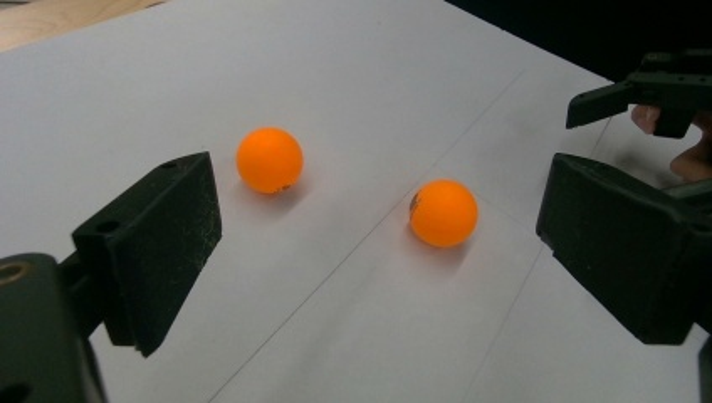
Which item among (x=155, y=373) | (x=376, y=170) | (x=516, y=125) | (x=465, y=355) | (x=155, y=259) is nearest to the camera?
(x=155, y=259)

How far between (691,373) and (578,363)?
0.221 ft

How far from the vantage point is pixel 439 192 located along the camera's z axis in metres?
0.21

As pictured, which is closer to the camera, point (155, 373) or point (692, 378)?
point (155, 373)

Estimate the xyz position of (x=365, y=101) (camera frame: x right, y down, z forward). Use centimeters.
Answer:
(0.8, -8.3, 30.3)

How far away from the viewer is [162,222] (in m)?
0.07

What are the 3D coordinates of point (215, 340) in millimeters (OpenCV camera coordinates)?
(-68, 67, 177)

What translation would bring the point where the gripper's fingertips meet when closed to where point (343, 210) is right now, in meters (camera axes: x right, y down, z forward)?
(-0.013, 0.010, 0.127)

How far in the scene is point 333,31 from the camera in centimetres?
36.1

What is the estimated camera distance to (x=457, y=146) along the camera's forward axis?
288 mm

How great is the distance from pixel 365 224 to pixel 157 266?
167 mm

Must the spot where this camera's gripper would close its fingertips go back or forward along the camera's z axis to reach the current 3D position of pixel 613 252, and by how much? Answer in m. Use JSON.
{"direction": "back", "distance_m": 0.034}

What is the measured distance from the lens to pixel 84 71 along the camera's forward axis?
0.893 ft

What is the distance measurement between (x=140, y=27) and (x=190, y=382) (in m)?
0.30

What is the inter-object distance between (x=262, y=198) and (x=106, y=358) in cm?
11.2

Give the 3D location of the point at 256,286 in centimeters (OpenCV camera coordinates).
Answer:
(-5.4, 4.5, 19.6)

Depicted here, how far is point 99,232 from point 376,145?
0.23 metres

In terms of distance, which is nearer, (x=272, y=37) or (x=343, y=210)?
(x=343, y=210)

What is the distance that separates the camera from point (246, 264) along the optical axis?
0.20 metres

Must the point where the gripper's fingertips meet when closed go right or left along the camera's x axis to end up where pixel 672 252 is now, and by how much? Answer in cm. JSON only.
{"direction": "right", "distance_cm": 5.0}

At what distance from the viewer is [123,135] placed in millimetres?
241

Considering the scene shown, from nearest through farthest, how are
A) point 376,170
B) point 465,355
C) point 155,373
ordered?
1. point 155,373
2. point 465,355
3. point 376,170

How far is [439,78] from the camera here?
343 mm

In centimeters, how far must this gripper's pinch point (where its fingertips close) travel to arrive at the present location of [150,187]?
5.7

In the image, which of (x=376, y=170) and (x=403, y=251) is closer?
(x=403, y=251)

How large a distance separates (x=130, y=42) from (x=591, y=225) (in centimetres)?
35.3

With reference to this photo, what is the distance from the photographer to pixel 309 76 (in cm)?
31.1
